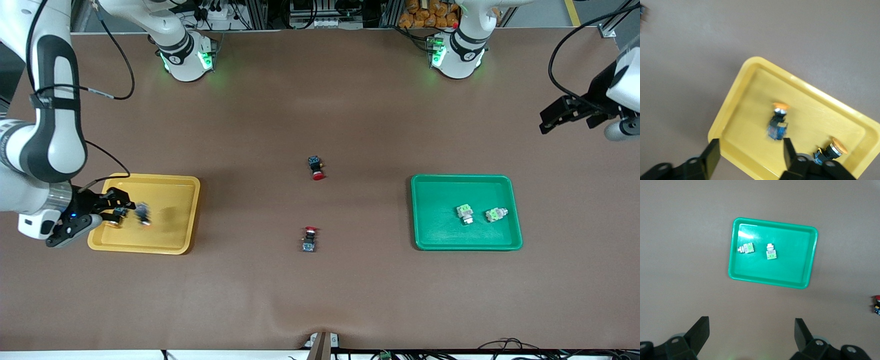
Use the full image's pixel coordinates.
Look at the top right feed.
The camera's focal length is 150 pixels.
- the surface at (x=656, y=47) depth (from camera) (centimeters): 42.5
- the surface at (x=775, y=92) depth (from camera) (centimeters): 34.9
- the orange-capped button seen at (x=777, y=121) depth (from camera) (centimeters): 32.9
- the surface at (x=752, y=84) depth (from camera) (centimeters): 36.2
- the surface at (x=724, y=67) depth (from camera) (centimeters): 37.7
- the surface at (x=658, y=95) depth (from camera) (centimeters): 43.7
